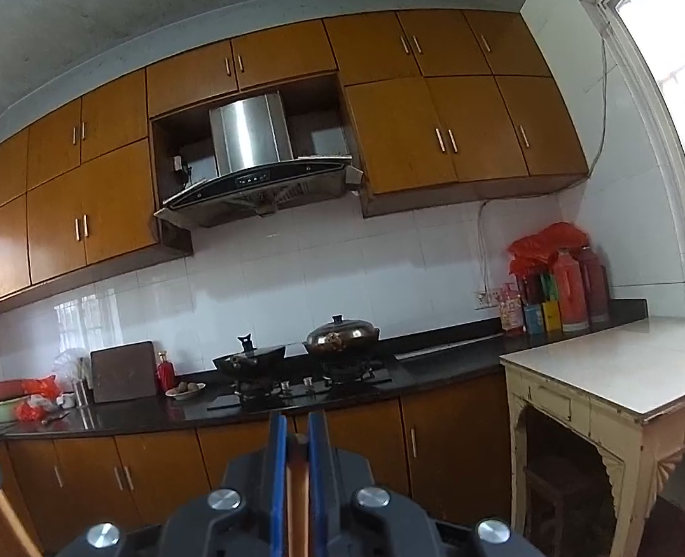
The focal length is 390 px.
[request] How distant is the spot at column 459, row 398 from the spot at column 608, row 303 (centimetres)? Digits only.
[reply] 97.2
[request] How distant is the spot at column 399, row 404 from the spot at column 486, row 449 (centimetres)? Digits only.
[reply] 40.2
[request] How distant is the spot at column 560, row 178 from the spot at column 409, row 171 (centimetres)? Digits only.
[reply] 78.6
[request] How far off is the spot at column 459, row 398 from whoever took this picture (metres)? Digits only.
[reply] 1.313
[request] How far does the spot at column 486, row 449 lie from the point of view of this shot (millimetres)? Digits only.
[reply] 1304
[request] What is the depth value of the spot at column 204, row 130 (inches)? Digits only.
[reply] 73.6
